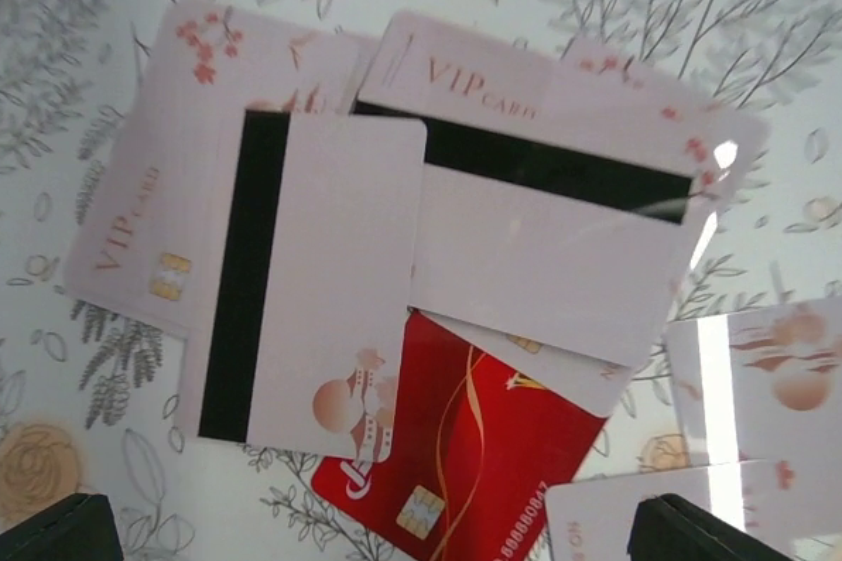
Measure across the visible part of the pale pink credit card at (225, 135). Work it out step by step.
Actual span ≈ 8.8 cm
Edges: (151, 322), (272, 20)
Span in pixels = √((272 − 151)² + (322 − 20)²) = 325 px
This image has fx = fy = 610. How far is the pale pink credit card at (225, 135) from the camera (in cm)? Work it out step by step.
Depth = focal length × actual span / span in pixels = 610 × 8.8 / 325 = 16.5 cm
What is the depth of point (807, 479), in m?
0.14
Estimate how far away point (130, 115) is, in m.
0.17
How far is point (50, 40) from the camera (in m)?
0.17
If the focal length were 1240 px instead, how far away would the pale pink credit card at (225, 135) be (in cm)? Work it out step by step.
Depth = focal length × actual span / span in pixels = 1240 × 8.8 / 325 = 33.6 cm
